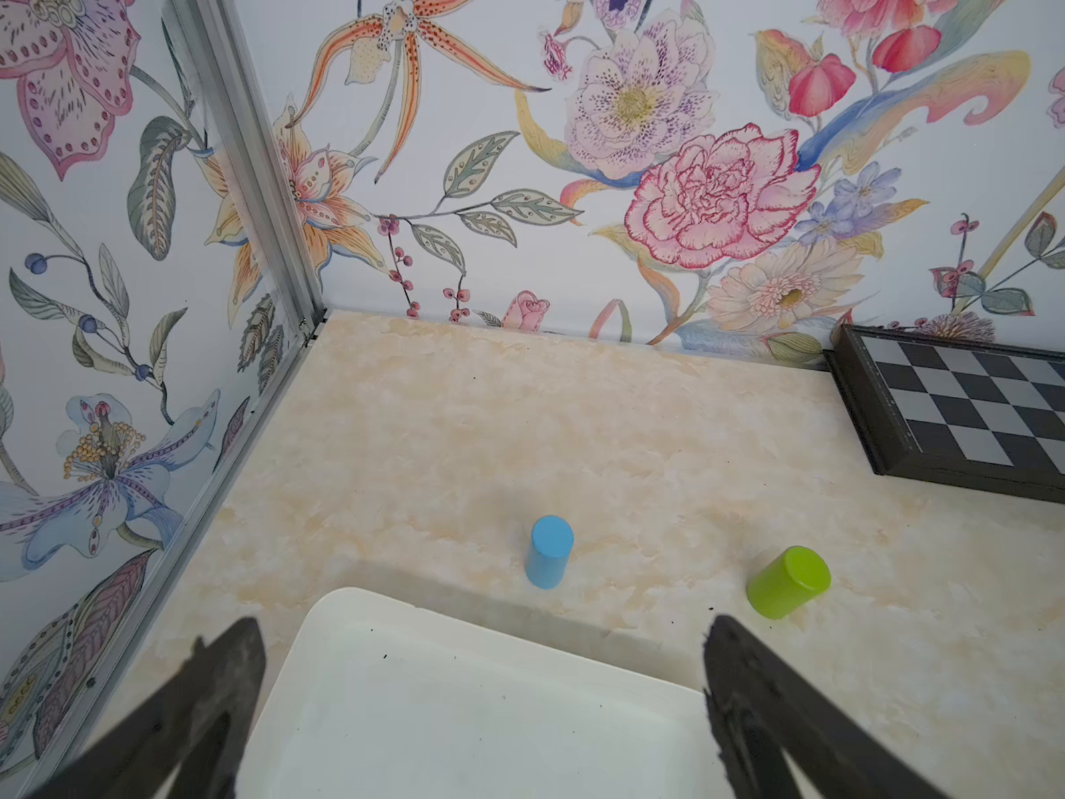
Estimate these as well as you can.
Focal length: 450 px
Q1. If you stood in front of the camera, facing it, which way, right or left, would you turn your head to look straight at the black checkerboard located at 1006,420?
A1. Left.

Q2. Would lifting the black checkerboard located at 1006,420 straight up in the picture leave it on the right side of the image?
A2. Yes.

Q3. If the arm must approach the green cylinder located at 793,578 from the side without crossing over the small blue cylinder located at 554,534 in the image, should it come from the left or right?
A3. Right.

Q4. If the small blue cylinder located at 554,534 tows the green cylinder located at 793,578 behind it, which way is the pair heading in the image, left or right?
A4. Left.

